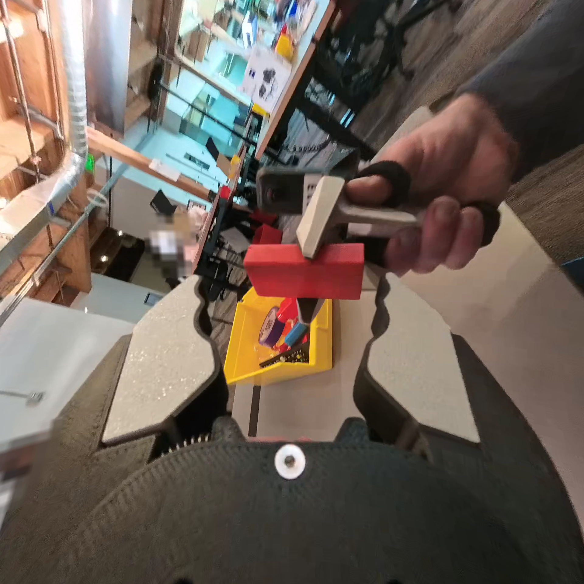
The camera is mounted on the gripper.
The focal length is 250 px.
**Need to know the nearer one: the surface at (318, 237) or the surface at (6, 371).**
The surface at (318, 237), I think.

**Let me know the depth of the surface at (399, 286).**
0.11 m from the camera.

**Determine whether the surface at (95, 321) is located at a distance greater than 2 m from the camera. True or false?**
true

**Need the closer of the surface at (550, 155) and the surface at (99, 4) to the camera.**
Looks like the surface at (550, 155).

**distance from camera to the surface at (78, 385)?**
It's 3.66 m away.

